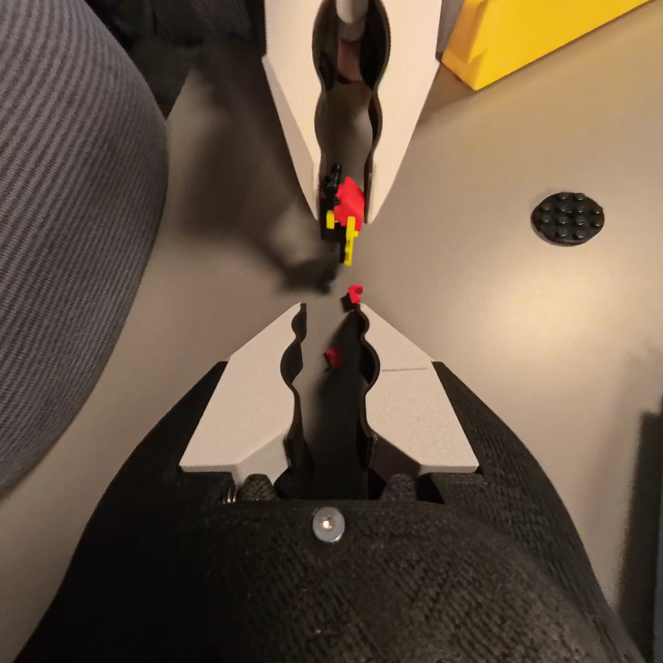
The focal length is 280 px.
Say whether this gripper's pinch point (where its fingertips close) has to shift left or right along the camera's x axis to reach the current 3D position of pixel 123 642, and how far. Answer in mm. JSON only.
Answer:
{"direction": "left", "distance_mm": 28}

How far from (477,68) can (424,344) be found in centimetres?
18.1

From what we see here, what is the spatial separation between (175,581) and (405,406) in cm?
6.0

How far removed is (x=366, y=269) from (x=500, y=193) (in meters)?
0.092

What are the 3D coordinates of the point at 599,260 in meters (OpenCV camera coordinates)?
(0.139, -0.037, 0.144)

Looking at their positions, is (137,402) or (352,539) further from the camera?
(137,402)

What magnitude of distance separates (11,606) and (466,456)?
22.7 centimetres

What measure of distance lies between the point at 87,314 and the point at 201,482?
14.3 cm

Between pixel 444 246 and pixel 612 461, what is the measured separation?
12.4 cm

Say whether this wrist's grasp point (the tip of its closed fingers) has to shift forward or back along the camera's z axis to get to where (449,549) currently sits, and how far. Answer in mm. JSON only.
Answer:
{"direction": "back", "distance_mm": 106}

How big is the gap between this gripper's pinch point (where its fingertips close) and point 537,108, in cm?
18.8

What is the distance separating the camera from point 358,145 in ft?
0.635

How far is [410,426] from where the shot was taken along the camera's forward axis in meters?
0.072

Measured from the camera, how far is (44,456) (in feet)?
0.519

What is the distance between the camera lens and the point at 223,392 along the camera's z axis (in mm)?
83

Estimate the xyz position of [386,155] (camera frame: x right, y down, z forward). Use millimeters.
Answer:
(24, -76, 121)

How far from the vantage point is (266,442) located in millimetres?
68

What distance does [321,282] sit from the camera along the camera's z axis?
166 millimetres

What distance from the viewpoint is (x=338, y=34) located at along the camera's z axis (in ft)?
0.463

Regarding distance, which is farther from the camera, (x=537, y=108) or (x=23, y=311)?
(x=537, y=108)

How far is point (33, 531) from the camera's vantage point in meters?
0.146

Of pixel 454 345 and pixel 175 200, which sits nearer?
pixel 454 345

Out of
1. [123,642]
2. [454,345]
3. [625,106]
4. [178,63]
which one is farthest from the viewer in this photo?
[178,63]

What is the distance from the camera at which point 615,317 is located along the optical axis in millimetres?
135

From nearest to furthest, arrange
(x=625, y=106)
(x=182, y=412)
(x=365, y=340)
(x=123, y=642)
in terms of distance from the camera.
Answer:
(x=123, y=642)
(x=182, y=412)
(x=365, y=340)
(x=625, y=106)

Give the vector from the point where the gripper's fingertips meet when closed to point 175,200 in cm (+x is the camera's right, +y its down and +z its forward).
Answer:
(-11.5, -8.3, 5.2)

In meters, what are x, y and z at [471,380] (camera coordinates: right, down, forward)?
(0.069, 0.024, 0.136)
